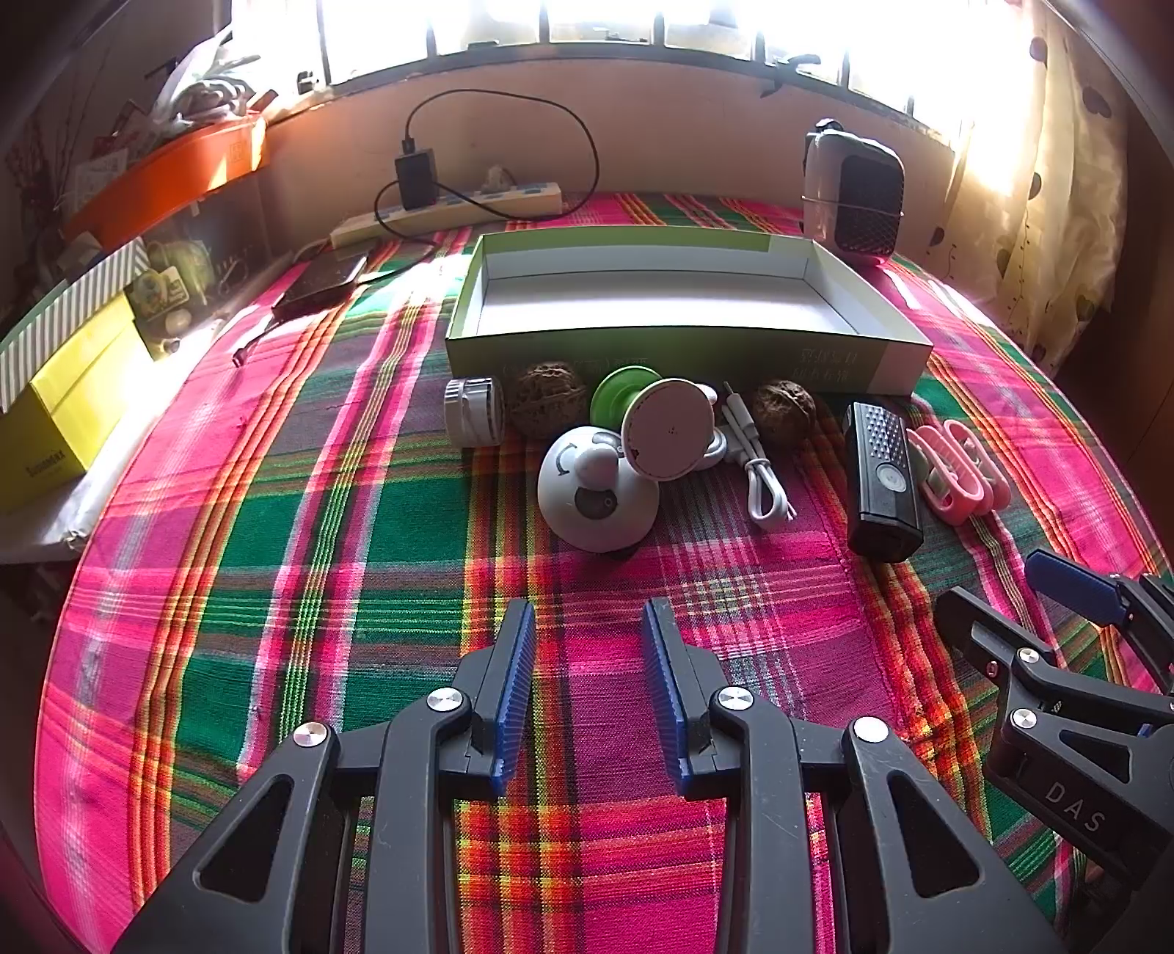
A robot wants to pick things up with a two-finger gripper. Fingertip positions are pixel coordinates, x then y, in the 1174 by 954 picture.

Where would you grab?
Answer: [[807, 469], [928, 516]]

